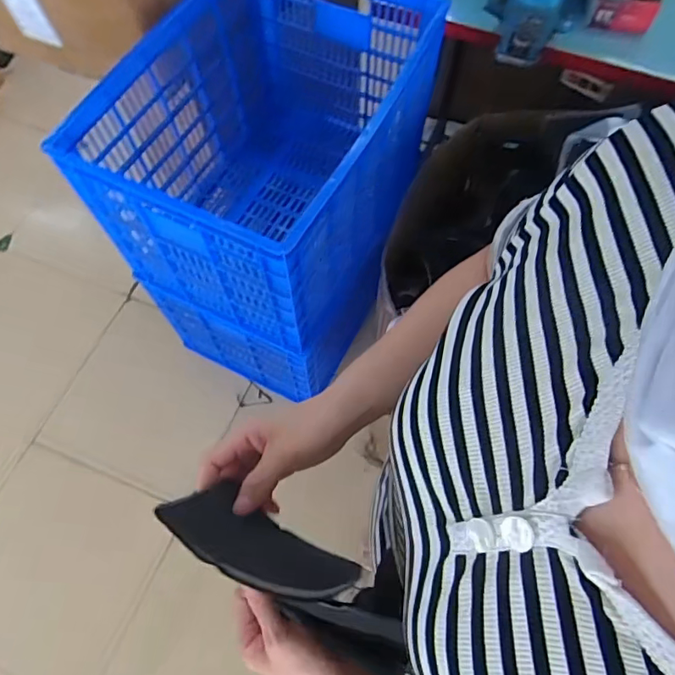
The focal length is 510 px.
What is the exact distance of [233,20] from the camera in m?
1.126

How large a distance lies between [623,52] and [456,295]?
3.140 feet

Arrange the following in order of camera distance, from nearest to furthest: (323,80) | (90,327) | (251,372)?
(323,80) → (251,372) → (90,327)

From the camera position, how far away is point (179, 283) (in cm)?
108.0

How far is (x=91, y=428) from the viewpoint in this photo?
4.837 ft

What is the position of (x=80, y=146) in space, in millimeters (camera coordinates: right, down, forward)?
(-448, -332, 890)

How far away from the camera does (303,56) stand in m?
1.224

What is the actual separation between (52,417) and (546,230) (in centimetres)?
151.7

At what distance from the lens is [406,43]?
1.108 m

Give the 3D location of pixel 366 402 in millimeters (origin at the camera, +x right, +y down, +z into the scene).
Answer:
(24, 55, 436)

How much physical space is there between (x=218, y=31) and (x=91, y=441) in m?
1.117

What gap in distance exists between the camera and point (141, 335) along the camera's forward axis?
5.247 feet

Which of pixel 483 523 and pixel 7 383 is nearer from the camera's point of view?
pixel 483 523

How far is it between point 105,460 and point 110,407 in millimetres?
158

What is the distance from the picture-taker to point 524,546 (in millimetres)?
227

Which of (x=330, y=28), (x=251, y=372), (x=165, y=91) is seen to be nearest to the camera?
(x=165, y=91)

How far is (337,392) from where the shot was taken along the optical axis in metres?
0.435

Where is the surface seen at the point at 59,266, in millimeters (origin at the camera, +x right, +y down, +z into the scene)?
(-923, -236, 1698)

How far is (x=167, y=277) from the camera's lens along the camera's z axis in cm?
110.1

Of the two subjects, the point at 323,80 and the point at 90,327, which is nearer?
the point at 323,80

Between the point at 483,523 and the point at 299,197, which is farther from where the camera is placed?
the point at 299,197

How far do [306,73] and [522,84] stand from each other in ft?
2.827

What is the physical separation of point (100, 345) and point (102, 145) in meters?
0.784
